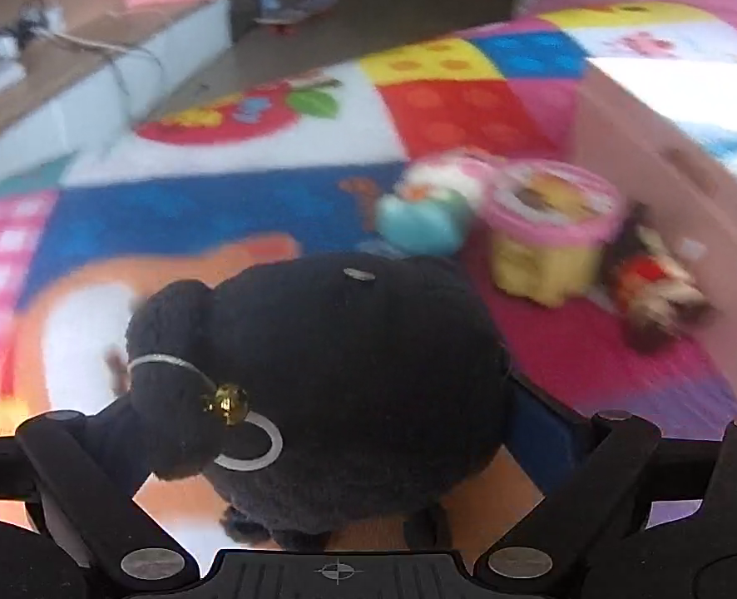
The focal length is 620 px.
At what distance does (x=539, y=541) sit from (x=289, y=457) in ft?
0.205

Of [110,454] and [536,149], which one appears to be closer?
[110,454]

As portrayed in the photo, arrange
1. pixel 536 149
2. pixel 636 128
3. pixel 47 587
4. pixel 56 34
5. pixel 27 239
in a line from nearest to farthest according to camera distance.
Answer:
pixel 47 587, pixel 636 128, pixel 27 239, pixel 536 149, pixel 56 34

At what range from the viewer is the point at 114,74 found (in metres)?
1.478

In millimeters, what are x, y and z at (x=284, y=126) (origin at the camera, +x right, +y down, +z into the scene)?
(-50, -103, 360)

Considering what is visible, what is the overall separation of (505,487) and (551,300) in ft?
0.287

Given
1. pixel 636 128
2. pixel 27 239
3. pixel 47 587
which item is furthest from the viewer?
pixel 27 239

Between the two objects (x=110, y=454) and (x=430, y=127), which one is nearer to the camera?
(x=110, y=454)

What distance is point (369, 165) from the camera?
1.091 ft

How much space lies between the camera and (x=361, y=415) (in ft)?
0.401

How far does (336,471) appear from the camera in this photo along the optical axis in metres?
0.122

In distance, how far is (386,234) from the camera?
26.3 centimetres

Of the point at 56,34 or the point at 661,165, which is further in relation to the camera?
the point at 56,34

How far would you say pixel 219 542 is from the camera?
0.536 feet

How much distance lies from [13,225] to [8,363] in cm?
10.3

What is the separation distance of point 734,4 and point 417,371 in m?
0.753

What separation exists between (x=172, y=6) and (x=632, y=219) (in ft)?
6.700

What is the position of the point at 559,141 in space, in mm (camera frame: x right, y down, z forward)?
(117, -94, 359)

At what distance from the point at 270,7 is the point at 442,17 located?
2.546 ft

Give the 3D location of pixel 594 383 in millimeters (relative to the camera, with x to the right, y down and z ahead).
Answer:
(79, 31, 209)

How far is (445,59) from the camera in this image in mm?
443

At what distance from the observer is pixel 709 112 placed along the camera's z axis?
30.7 centimetres

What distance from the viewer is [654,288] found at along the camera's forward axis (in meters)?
0.211
